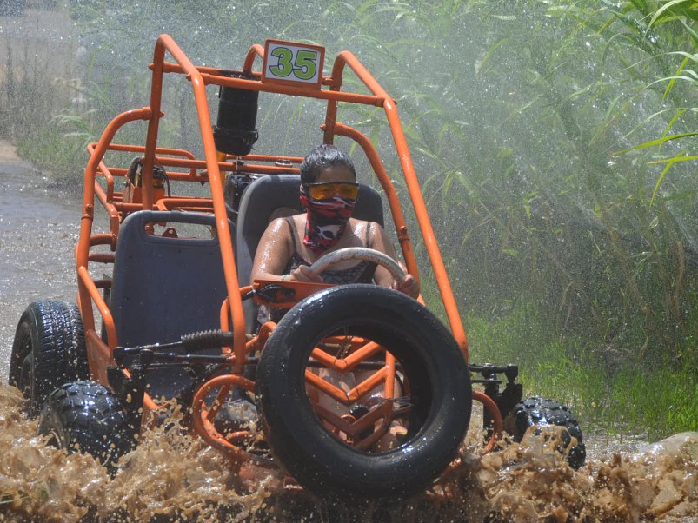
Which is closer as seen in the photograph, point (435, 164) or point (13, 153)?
point (435, 164)

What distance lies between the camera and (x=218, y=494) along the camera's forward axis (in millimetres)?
6691

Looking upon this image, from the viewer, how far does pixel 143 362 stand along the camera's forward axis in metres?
7.05

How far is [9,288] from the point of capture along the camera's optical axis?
16.2 metres

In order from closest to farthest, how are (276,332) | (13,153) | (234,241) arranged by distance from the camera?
(276,332), (234,241), (13,153)

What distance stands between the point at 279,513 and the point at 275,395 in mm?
558

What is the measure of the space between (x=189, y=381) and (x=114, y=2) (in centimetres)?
1351

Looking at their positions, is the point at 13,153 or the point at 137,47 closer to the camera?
the point at 137,47

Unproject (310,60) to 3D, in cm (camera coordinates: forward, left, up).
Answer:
(866, 14, 75)

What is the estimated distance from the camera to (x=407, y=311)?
660 cm

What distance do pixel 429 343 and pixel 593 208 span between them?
5280 millimetres

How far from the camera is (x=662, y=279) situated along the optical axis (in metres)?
10.7

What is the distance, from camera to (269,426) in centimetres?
630

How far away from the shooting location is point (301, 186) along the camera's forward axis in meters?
8.13

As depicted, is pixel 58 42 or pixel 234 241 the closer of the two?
pixel 234 241

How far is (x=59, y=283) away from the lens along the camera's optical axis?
16.9 metres

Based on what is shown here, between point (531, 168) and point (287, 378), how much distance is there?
5816 millimetres

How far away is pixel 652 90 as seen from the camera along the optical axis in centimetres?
1059

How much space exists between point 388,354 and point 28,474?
3.77 ft

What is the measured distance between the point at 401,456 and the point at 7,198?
59.6 feet

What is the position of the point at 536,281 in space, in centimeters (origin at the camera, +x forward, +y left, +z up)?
(1254, -102, -11)

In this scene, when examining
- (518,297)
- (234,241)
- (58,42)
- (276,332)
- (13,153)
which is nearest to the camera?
(276,332)

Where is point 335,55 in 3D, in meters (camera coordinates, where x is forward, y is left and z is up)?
(15.65, 0.09, 1.39)
